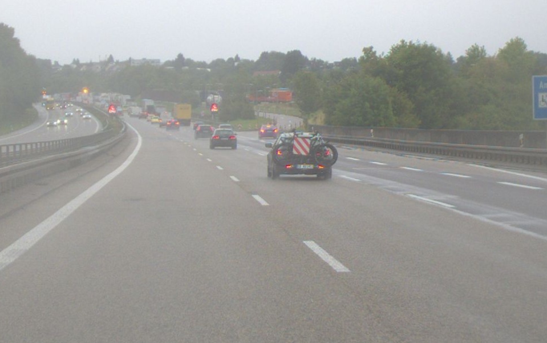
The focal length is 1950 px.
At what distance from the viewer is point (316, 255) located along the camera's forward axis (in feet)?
80.7

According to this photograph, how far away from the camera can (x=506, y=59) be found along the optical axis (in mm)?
78377

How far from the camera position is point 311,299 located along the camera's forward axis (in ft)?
60.1

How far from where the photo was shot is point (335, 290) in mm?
19150
